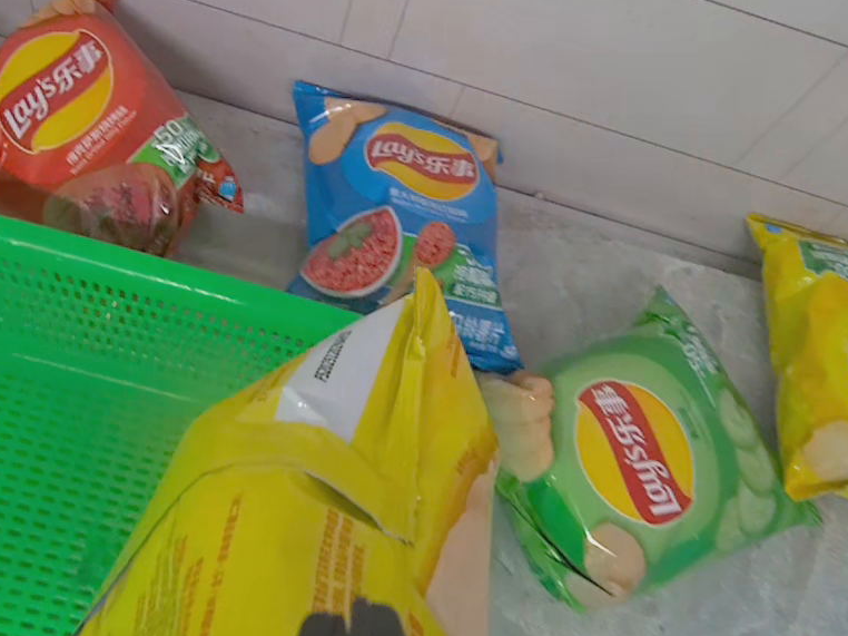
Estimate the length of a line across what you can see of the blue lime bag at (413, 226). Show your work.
True size: about 12.3 cm
Edge pixels: (307, 224), (495, 229)
Apparent size = sqrt((495 - 307)^2 + (229 - 224)^2) = 188 px
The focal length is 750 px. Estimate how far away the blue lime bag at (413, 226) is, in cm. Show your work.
Distance = focal length * true size / apparent size = 750 * 12.3 / 188 = 49.1 cm
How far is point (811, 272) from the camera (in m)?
0.544
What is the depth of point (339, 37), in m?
0.537
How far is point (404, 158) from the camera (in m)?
0.493
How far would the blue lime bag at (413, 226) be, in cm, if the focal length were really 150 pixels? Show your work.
Distance = focal length * true size / apparent size = 150 * 12.3 / 188 = 9.8 cm
